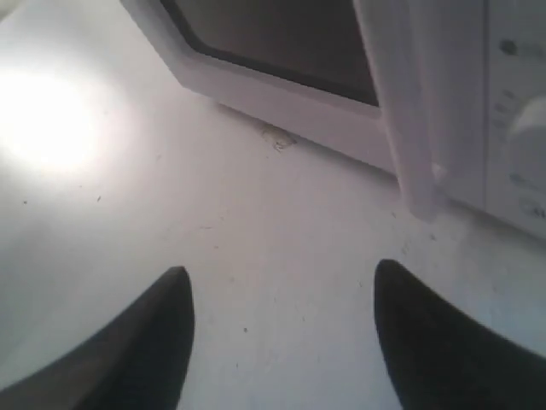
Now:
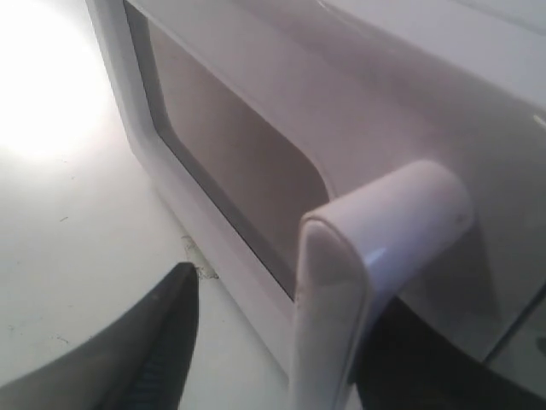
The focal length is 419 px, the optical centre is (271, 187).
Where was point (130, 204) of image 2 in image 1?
[195, 128]
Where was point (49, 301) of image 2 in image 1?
[167, 210]
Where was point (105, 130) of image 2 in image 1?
[148, 85]
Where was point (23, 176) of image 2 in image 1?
[101, 140]
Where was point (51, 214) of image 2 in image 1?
[138, 157]
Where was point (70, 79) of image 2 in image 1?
[100, 60]
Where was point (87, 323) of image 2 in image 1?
[203, 212]
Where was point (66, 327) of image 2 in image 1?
[189, 220]
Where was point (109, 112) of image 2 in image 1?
[145, 71]
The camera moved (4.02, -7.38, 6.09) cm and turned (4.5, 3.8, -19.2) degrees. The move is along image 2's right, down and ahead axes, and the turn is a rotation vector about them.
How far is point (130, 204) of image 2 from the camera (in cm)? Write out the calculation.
Same point in image 1: (195, 128)
Lens distortion: small
With the camera's turn undone = (195, 128) rotated by (-4.5, -3.8, 19.2) degrees = (186, 134)
Shift in y = 134 − 204 = -70 px
Pixels from centre = 134 − 187 = -53 px
Depth = (focal length × move down − pixels from centre × move ahead) ÷ shift = (419 × (-7.38) − (-53) × 6.09) ÷ (-70) = (-3092.22 − (-322.77)) ÷ (-70) = -2769.45 ÷ (-70) = 39.6 cm
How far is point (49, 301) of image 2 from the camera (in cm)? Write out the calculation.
Same point in image 1: (167, 210)
Lens distortion: small
With the camera's turn undone = (167, 210) rotated by (-4.5, -3.8, 19.2) degrees = (130, 202)
Shift in y = 202 − 301 = -99 px
Pixels from centre = 202 − 187 = 15 px
Depth = (focal length × move down − pixels from centre × move ahead) ÷ shift = (419 × (-7.38) − 15 × 6.09) ÷ (-99) = (-3092.22 − 91.35) ÷ (-99) = -3183.57 ÷ (-99) = 32.2 cm
